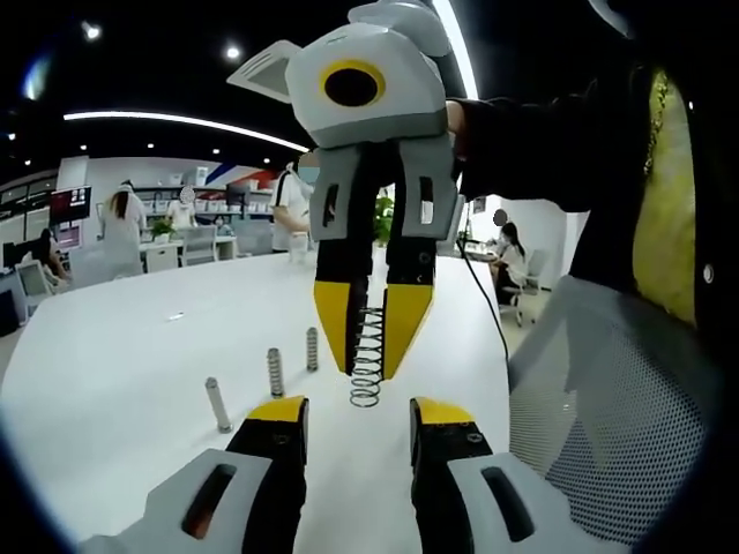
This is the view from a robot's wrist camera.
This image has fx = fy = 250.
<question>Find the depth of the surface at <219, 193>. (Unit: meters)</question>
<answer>4.478m</answer>
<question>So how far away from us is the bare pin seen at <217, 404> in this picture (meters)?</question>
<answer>0.164m</answer>
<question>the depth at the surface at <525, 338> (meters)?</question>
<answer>0.323m</answer>
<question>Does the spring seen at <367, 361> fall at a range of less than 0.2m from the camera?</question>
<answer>yes</answer>
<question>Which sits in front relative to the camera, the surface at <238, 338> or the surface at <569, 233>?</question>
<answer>the surface at <238, 338></answer>
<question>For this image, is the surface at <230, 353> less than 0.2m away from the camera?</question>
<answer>no</answer>
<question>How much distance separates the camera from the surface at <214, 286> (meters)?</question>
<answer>0.631m</answer>
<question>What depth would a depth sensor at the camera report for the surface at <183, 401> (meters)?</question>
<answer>0.192m</answer>
